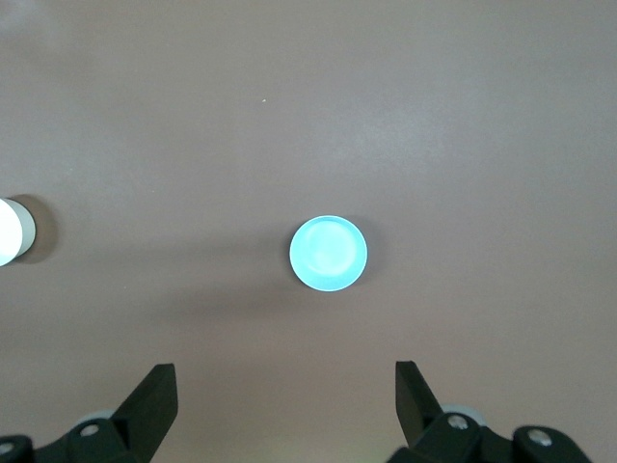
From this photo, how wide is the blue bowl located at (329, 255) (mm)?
about 122 millimetres

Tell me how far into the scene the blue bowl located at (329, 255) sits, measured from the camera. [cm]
about 61.8 centimetres

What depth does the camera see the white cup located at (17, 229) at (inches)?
about 23.3 inches

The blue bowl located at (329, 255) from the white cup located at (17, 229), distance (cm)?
about 50.2 centimetres

